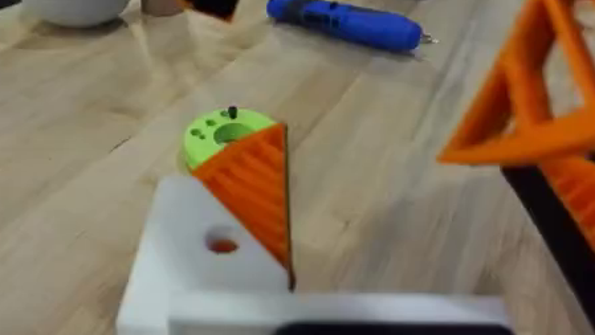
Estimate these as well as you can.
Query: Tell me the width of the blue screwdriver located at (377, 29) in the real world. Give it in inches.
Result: 1.7in, roughly.
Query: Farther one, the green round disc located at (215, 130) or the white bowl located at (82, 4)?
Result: Farther: the white bowl
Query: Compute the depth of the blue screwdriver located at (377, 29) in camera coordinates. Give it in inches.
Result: Roughly 23.5in.
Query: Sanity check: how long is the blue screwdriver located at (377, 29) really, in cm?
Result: Looks like 23.5cm.
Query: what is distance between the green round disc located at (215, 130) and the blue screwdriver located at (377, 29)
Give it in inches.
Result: Around 10.8in, point to point.
